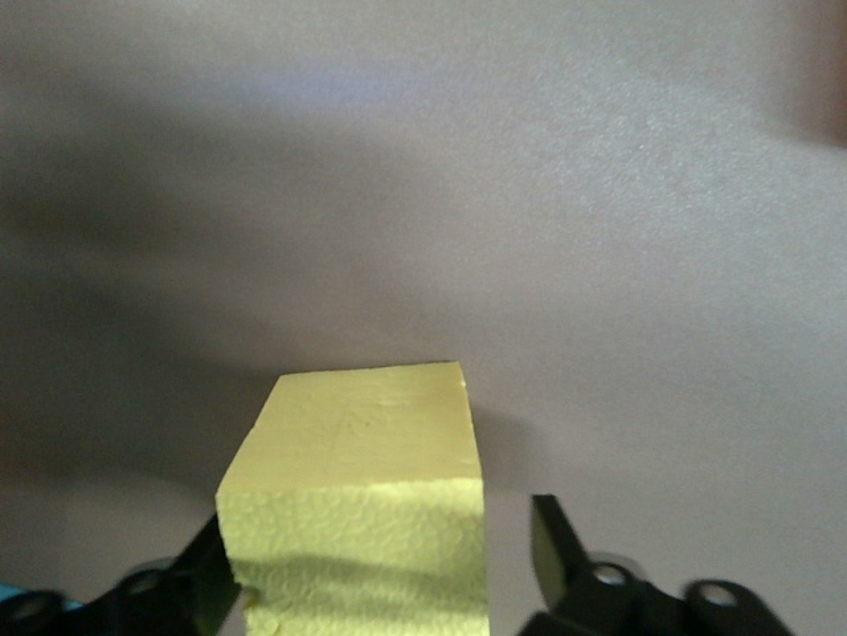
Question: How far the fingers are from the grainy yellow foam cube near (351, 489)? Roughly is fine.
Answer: 0.06 meters in a straight line.

